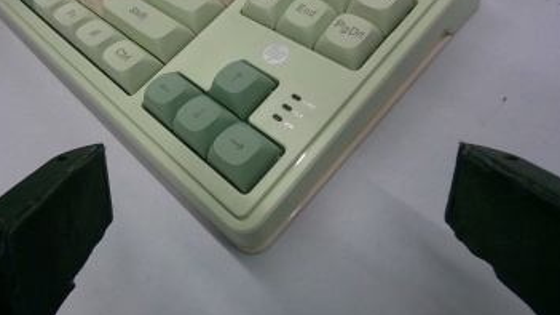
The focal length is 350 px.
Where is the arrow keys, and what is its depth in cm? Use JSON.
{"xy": [214, 120], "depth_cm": 11.4}
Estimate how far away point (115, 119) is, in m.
0.136
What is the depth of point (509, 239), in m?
0.068
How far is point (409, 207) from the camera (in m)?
0.117
